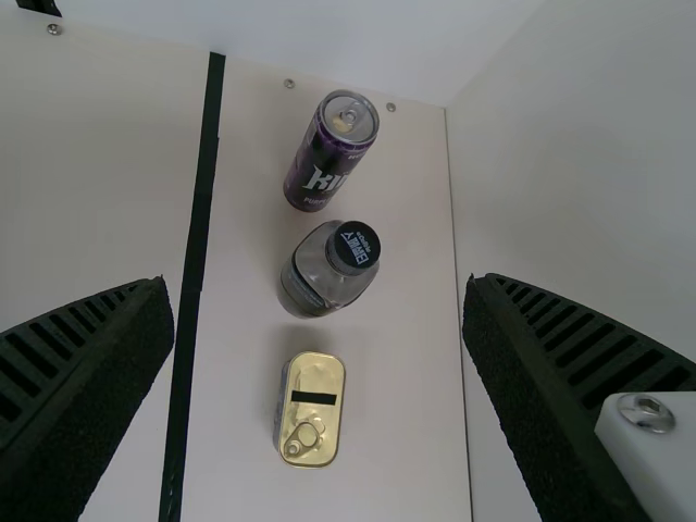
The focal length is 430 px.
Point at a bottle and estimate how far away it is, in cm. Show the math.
Location: (332, 266)
Endpoints: (302, 242), (357, 297)
Span in the image = √((357 − 302)² + (297 − 242)²) = 78 px
Physical span ≈ 6.3 cm
Depth = focal length × physical span / span in the image = 430 × 6.3 / 78 = 34.7 cm
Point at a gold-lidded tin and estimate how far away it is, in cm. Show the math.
Location: (310, 401)
Endpoints: (303, 467), (314, 352)
Span in the image = √((314 − 303)² + (467 − 352)²) = 116 px
Physical span ≈ 10.0 cm
Depth = focal length × physical span / span in the image = 430 × 10.0 / 116 = 37.1 cm
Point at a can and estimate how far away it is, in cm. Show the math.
Location: (344, 125)
Endpoints: (305, 134), (353, 168)
Span in the image = √((353 − 305)² + (168 − 134)²) = 59 px
Physical span ≈ 5.3 cm
Depth = focal length × physical span / span in the image = 430 × 5.3 / 59 = 38.6 cm
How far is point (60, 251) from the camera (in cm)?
39.9
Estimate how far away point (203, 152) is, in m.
0.473
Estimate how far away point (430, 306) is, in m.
0.516
